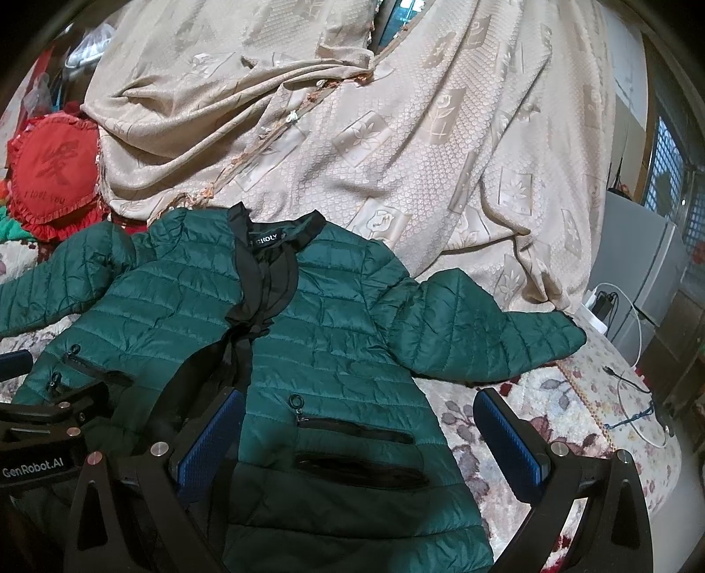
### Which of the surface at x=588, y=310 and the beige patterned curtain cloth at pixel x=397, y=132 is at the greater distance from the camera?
the surface at x=588, y=310

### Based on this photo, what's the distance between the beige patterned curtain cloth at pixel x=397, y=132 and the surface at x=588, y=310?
approximately 74.6 centimetres

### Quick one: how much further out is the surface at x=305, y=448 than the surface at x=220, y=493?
approximately 6.1 centimetres

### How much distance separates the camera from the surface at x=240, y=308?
approximately 35.0 centimetres

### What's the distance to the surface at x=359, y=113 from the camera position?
approximately 45.4 centimetres

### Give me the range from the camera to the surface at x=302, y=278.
approximately 41.1 centimetres

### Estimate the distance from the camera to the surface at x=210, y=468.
approximately 7.1 centimetres

